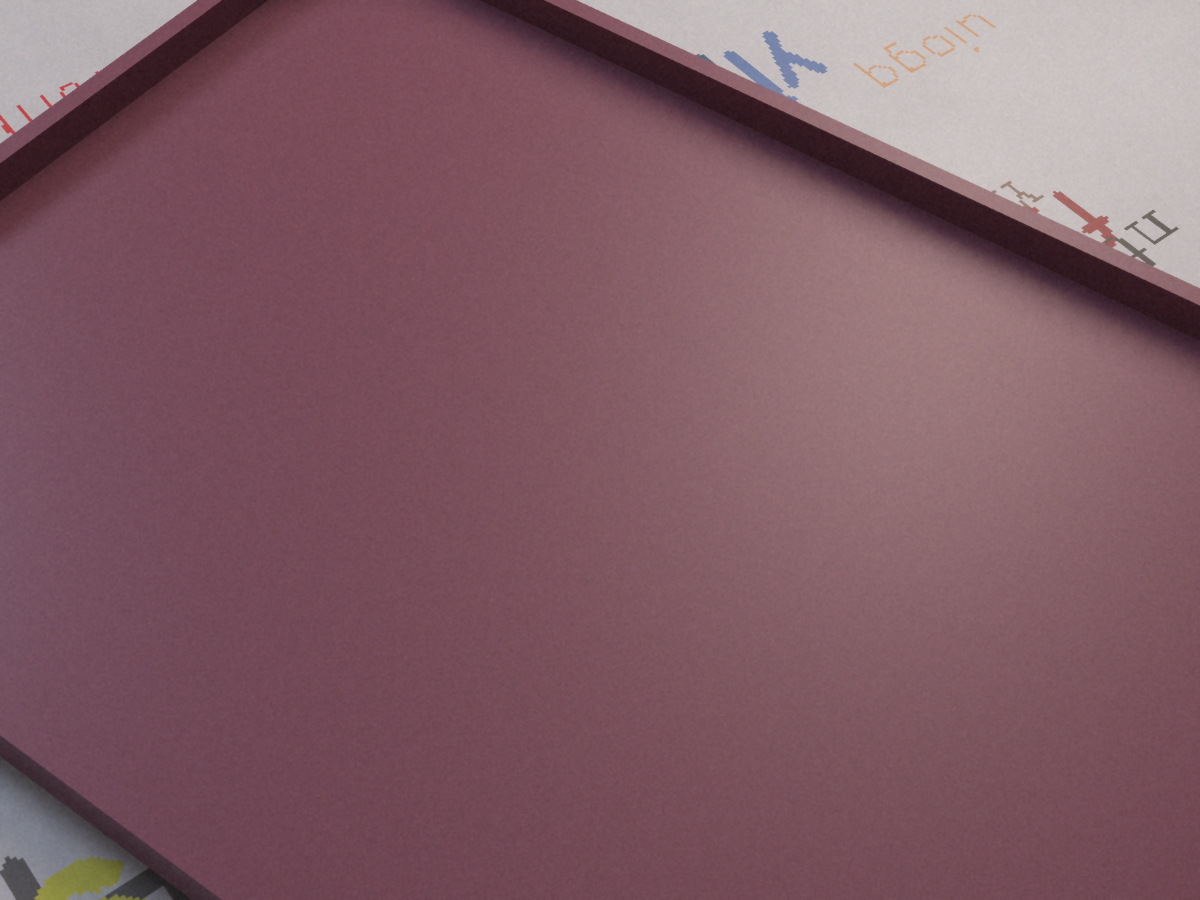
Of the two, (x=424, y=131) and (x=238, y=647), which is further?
(x=424, y=131)

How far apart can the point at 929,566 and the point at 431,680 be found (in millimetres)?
78

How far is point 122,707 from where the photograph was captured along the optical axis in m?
0.241

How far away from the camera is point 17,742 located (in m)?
0.229

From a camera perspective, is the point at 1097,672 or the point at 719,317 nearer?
the point at 1097,672

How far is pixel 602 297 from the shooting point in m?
0.292

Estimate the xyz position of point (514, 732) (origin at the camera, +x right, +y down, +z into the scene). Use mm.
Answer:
(-12, 40, 240)

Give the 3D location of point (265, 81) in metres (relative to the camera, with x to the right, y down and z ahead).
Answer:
(-0.064, -0.070, 0.324)

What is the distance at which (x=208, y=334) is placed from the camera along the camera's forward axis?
0.284m

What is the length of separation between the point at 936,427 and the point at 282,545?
10.6 cm

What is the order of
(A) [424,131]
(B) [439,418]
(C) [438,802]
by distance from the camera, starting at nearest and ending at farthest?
(C) [438,802] → (B) [439,418] → (A) [424,131]

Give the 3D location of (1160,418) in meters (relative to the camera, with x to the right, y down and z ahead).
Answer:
(0.092, -0.005, 0.278)

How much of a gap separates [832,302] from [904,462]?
3.6cm

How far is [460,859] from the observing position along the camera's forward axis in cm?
22.8

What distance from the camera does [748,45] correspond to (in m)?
0.339

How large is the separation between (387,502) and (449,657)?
0.098 feet

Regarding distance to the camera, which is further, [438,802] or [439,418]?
[439,418]

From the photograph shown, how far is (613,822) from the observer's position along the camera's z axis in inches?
9.13

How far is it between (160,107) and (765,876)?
0.184 metres

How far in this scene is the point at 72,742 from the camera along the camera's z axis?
237 millimetres

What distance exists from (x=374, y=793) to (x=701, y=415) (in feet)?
0.272

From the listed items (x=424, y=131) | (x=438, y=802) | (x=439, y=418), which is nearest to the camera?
(x=438, y=802)

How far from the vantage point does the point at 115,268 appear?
0.293 metres
